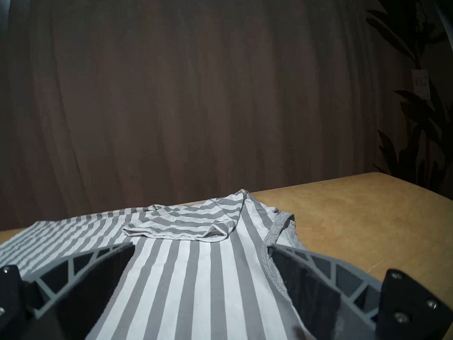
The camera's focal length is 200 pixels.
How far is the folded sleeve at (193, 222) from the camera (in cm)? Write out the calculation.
Physical size: about 21.4 cm
Edges: (126, 234), (239, 214)
Size in pixels = sqrt((239 - 126)^2 + (234 - 214)^2) = 115 px
Distance = focal length * physical size / size in pixels = 200 * 21.4 / 115 = 37.2 cm
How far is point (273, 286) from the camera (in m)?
0.198
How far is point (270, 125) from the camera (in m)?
0.918
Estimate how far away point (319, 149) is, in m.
0.942
